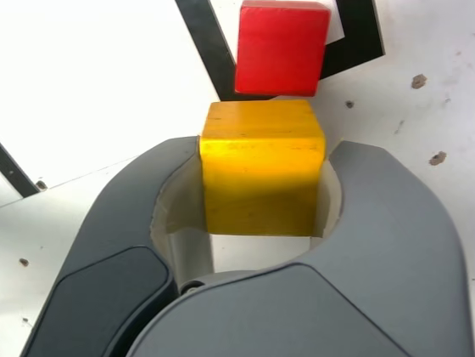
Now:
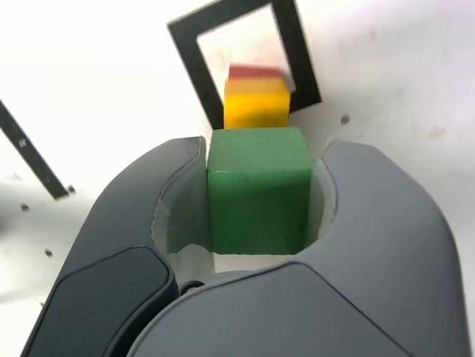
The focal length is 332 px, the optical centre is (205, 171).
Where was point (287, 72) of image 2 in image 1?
[330, 11]
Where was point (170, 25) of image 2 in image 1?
out of view
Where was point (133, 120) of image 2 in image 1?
[110, 90]
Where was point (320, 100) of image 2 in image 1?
[381, 53]
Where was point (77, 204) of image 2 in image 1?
[50, 202]
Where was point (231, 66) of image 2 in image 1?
[247, 4]
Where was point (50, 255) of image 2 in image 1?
[26, 264]
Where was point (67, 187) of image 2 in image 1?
[35, 182]
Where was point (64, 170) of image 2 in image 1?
[29, 160]
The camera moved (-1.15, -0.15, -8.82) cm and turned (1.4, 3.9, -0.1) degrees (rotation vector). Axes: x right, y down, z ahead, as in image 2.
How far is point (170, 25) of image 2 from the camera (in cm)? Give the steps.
Match in image 1: out of view, so can't triangulate
Depth ≈ 26.0 cm
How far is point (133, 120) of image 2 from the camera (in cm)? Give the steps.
Match in image 1: (110, 90)
Lens distortion: small
Corrected for the turn = (110, 90) rotated by (-1.4, -3.9, 0.1) degrees = (86, 97)
Disparity in x = 86 − 133 = -47 px
Pixels from centre = 86 − 205 = -119 px
Depth = (focal length × move right − pixels from centre × move ahead) ÷ disparity = (332 × (-1.15) − (-119) × (-8.82)) ÷ (-47) = (-381.8 − 1049.58) ÷ (-47) = -1431.38 ÷ (-47) = 30.5 cm
